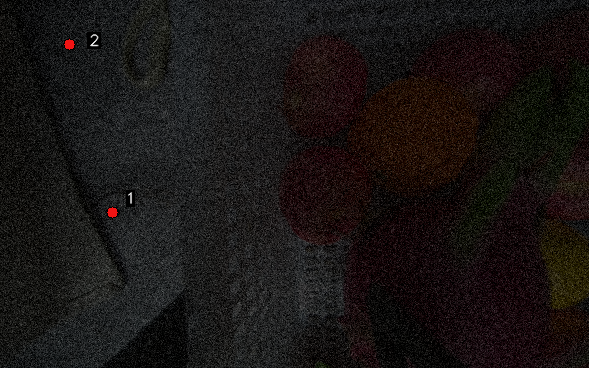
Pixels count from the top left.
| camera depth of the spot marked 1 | 19.5 cm |
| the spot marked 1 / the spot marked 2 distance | 15.0 cm |
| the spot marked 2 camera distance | 18.9 cm |
